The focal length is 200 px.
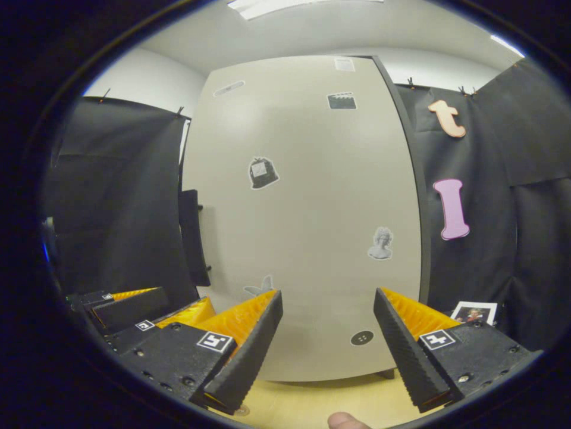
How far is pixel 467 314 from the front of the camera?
29.5 cm

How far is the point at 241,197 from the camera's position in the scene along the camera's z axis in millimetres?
282

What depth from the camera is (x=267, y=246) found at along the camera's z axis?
27.0 centimetres

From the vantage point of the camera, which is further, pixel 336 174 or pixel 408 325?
pixel 336 174

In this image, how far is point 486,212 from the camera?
526 millimetres

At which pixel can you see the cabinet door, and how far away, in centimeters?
[304, 220], 26.0 centimeters

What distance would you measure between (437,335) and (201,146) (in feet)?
1.303

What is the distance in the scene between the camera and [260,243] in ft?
0.896

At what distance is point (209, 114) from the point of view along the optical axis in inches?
12.14

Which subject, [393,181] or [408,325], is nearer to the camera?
[408,325]

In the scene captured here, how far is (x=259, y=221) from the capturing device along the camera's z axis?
0.274 m

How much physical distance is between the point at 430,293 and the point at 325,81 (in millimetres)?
977

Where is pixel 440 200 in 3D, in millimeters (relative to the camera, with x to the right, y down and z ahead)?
(698, -80, 650)

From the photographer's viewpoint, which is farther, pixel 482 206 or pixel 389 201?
pixel 482 206

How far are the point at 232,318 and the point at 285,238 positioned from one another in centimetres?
17.2

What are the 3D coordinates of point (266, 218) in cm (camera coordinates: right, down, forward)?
(-2.8, 0.7, 27.2)

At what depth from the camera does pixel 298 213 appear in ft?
0.860

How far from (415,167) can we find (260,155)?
237 millimetres
